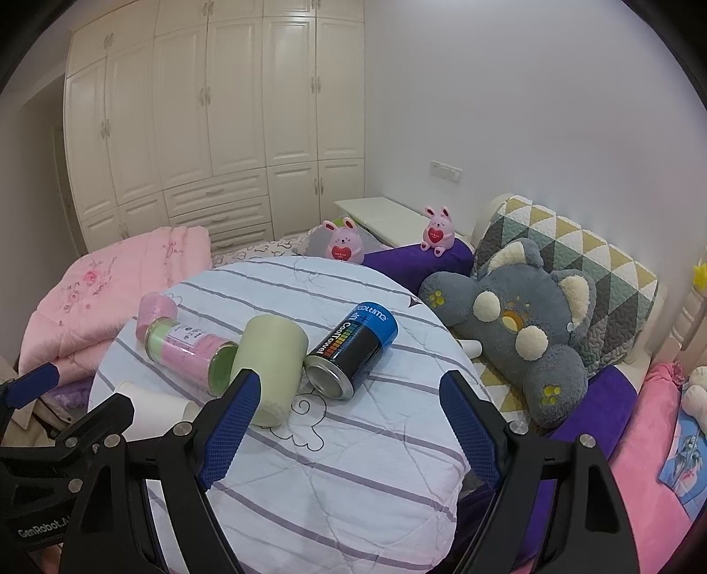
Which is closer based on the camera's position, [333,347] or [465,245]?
[333,347]

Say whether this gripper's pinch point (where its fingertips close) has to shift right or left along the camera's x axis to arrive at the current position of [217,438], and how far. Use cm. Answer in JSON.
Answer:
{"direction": "left", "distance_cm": 4.3}

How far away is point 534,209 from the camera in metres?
0.759

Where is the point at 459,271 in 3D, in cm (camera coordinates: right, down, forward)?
(39.1, -10.7, 90.3)

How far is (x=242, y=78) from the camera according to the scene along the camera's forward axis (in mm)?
1281

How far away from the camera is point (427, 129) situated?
126.0cm

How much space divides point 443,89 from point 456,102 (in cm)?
12.4

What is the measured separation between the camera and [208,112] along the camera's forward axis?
1.333 meters

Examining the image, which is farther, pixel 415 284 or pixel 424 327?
pixel 415 284

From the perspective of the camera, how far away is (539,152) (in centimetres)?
73.4

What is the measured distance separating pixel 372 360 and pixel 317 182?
1963mm

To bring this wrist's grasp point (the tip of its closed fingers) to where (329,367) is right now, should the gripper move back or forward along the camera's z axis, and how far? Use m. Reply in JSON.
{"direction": "forward", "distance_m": 0.130}

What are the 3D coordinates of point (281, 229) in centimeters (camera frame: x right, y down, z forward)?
(-52.8, -57.0, 205.3)

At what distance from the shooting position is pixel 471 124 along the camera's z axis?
98.4 centimetres

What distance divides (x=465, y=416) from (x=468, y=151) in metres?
1.355

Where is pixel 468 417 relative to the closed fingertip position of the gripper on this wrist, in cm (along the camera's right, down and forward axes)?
(4.1, 0.4, -4.6)

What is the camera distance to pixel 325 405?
0.919 feet

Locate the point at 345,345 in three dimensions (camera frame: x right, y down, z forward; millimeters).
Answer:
(-3, 44, 275)

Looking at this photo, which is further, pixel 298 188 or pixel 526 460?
pixel 298 188

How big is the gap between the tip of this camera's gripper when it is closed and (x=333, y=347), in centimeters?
14.3

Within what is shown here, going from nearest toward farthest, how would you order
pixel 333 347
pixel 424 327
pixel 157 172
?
pixel 333 347 → pixel 424 327 → pixel 157 172

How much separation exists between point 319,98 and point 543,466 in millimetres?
2184

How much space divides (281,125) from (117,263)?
4.634 ft

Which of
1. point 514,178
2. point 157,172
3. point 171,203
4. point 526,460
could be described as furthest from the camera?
point 171,203

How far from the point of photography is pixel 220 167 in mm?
1595

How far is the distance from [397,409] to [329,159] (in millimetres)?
2035

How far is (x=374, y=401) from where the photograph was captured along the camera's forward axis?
283 mm
